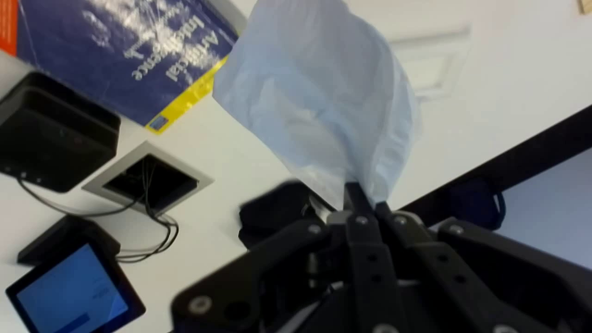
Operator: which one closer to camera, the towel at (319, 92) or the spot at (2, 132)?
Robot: Going with the towel at (319, 92).
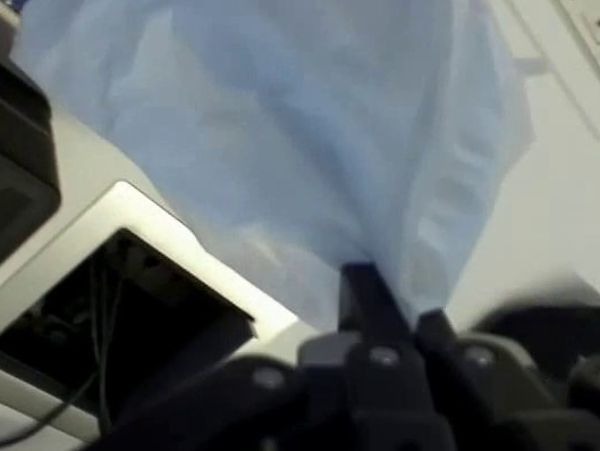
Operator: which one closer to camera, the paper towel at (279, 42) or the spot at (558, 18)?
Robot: Going with the paper towel at (279, 42).
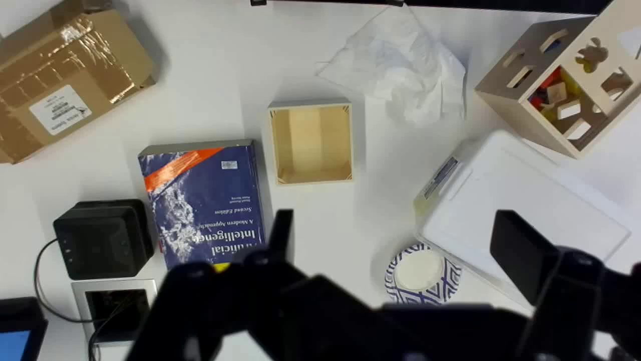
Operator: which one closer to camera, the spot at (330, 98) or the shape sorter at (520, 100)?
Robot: Going with the shape sorter at (520, 100).
